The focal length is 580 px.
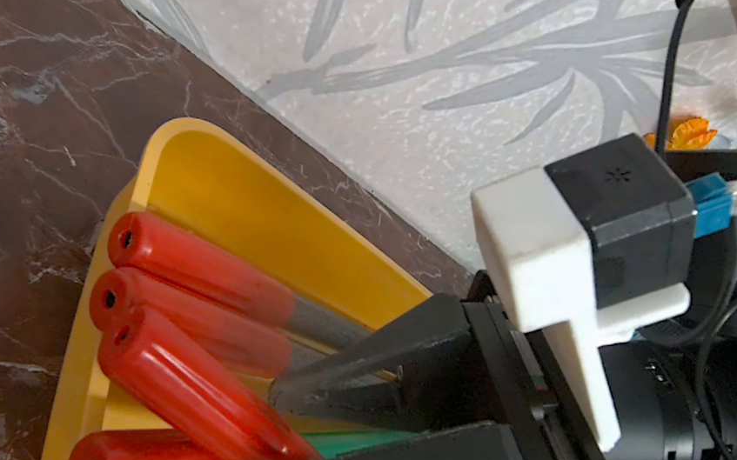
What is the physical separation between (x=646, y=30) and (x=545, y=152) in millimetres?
154

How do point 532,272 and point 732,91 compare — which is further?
point 732,91

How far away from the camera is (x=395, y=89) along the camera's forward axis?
594mm

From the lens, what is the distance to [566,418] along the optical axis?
20.1 centimetres

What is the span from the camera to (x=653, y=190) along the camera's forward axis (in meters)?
0.154

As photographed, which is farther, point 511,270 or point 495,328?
point 495,328

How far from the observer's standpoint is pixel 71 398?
0.224 m

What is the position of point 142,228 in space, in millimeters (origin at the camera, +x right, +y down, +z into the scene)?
(-91, 0, 225)

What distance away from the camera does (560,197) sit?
15.8 cm

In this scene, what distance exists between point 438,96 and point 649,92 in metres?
0.217

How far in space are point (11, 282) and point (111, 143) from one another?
120mm

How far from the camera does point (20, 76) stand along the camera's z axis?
32.2 centimetres

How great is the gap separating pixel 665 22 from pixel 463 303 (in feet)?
1.534

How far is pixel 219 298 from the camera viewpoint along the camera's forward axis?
0.261 metres

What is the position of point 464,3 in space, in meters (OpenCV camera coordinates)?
(0.079, -0.182, 0.535)

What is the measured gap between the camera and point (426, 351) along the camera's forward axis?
8.70 inches

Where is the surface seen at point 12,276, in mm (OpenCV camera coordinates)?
(-178, 22, 270)

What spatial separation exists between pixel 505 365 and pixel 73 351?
0.183 metres

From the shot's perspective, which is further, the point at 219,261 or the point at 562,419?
the point at 219,261

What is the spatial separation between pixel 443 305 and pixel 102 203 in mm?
220

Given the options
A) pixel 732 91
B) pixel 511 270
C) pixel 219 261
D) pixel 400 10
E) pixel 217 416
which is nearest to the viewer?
pixel 511 270

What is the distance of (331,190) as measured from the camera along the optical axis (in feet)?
1.886

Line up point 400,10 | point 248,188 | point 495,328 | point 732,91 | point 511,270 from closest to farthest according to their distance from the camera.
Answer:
point 511,270
point 495,328
point 248,188
point 400,10
point 732,91
